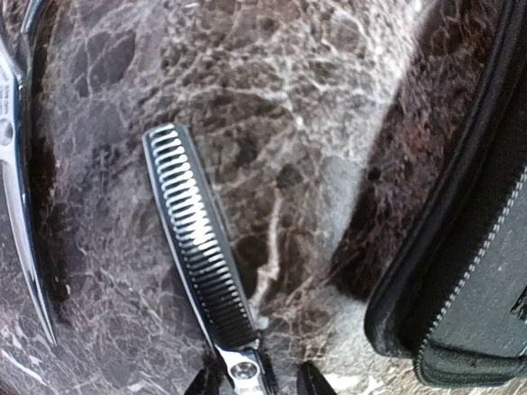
Is the black case @ [458, 305] located right or left of the gripper in the camera view? Right.
To drag the silver scissors @ [12, 71] across to the black case @ [458, 305], does it go up or down in the image? Down.
in the image, relative to the black case @ [458, 305], is the silver scissors @ [12, 71] left or right? Left.
